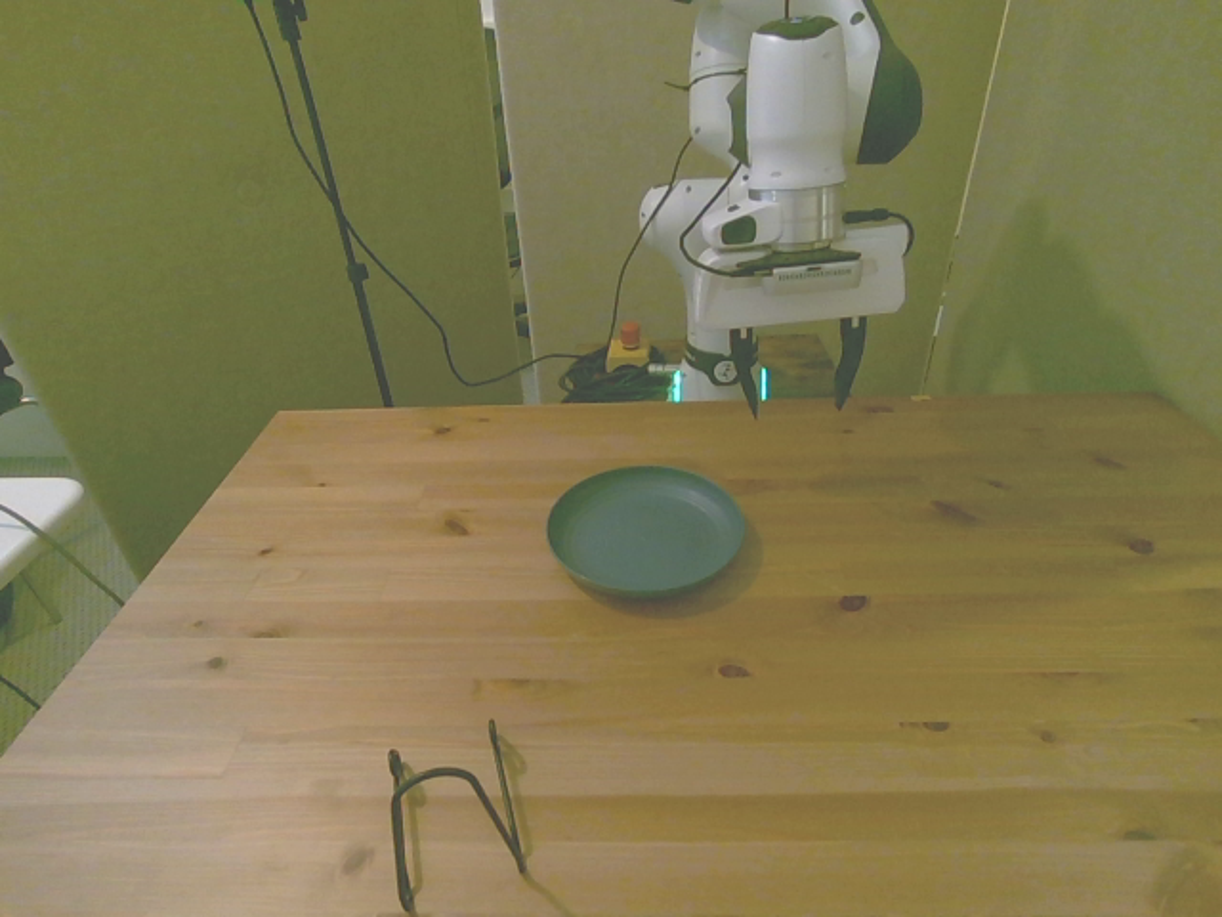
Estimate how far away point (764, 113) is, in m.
0.617
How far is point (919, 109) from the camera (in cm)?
68.5
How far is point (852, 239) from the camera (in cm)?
67.2
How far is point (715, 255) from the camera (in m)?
0.675
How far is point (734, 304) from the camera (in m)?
0.699
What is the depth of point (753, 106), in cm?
62.6
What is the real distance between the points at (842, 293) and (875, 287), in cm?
3.0
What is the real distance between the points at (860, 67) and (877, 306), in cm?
21.6
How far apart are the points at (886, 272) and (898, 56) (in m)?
0.195
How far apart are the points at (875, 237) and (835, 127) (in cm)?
10.9
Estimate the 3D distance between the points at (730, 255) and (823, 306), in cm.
10.5
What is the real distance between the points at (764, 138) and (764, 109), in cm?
2.2
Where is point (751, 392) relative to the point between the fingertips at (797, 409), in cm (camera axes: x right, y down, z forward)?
-5.1, -1.6, -1.9
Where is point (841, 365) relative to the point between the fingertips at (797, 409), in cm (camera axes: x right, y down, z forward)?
3.5, -4.1, -3.3
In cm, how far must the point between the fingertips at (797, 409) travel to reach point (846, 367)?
6.5
